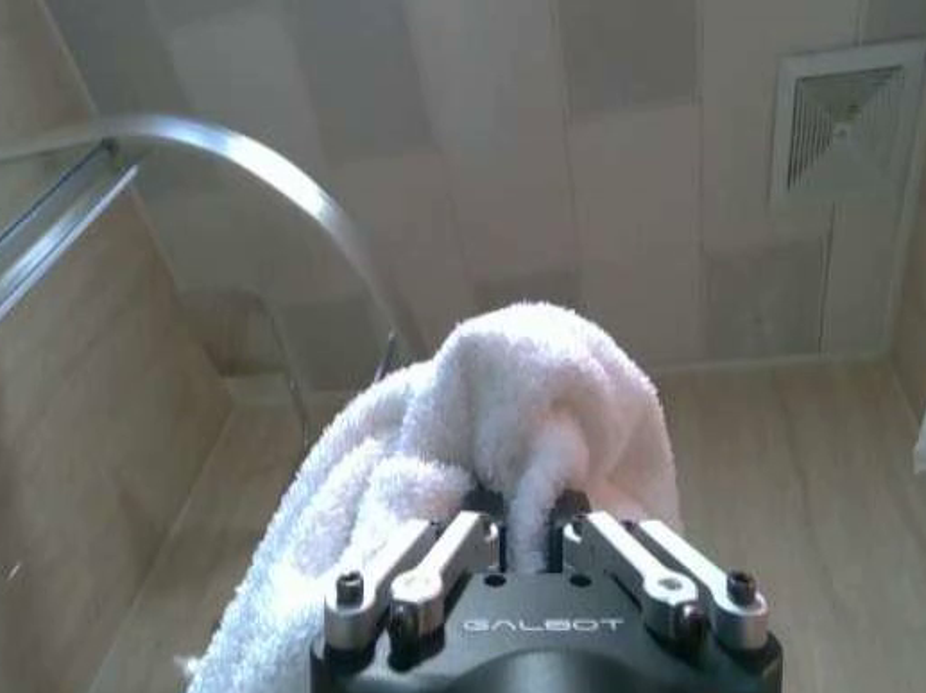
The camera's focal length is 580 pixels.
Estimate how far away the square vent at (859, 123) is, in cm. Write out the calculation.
True size ~ 28.0 cm
Opposite edges: (777, 118), (912, 127)
Size in pixels = sqrt((912 - 777)**2 + (127 - 118)**2) = 135 px
Distance = focal length * true size / size in pixels = 580 * 28.0 / 135 = 120.3 cm
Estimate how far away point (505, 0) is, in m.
1.217
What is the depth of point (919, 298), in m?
1.308
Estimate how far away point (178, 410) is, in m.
1.633
